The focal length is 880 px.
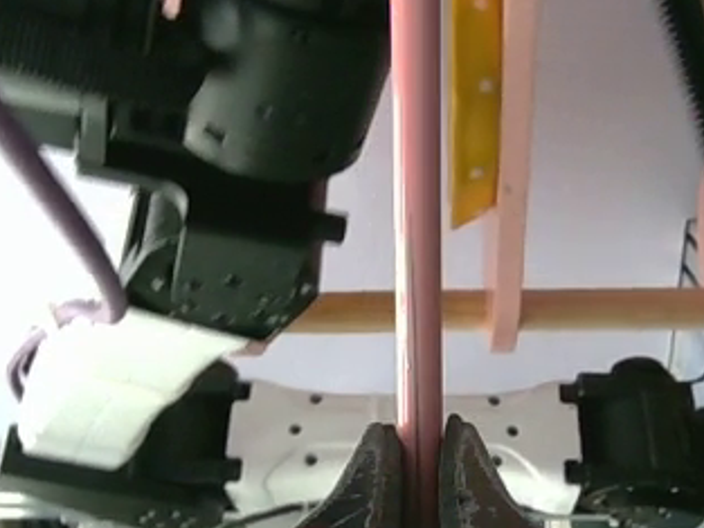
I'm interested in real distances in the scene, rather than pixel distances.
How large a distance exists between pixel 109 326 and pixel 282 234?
10.2 centimetres

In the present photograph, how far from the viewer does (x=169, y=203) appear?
0.913ft

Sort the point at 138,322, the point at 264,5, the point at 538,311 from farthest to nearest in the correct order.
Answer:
the point at 538,311 > the point at 138,322 > the point at 264,5

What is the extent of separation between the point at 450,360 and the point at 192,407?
411 mm

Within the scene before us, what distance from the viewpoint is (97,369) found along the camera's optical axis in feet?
1.208

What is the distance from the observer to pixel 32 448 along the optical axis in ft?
1.405

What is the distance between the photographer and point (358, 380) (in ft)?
2.762

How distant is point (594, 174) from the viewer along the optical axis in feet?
2.523

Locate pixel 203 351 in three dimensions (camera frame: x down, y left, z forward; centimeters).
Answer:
(3.3, 5.4, 33.5)

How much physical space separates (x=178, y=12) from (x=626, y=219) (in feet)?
2.076

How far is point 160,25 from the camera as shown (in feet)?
0.729

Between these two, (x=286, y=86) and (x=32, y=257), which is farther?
(x=32, y=257)

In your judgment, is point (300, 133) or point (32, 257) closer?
point (300, 133)

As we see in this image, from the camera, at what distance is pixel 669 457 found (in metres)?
0.463

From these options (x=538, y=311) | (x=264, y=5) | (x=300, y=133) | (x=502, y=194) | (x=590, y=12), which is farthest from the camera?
(x=590, y=12)

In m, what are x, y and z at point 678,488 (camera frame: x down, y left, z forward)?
(0.123, -0.178, 0.460)

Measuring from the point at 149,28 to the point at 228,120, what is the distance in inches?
1.11

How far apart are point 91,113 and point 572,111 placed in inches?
22.76

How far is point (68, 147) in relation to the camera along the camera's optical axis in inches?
9.97

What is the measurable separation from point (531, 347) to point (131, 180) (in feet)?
2.086

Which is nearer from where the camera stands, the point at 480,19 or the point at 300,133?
the point at 300,133

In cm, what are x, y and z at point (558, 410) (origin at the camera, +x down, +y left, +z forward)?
(8.2, -11.7, 48.3)

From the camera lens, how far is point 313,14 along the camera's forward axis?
0.693 feet
